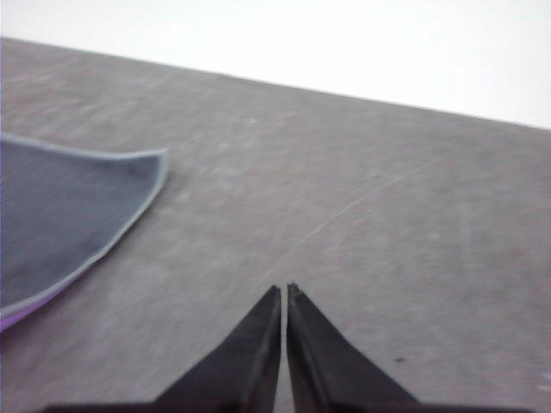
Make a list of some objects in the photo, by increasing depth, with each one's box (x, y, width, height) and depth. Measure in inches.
- gray mat: [0, 134, 166, 196], 12.8 in
- gray mat: [2, 40, 549, 373], 14.4 in

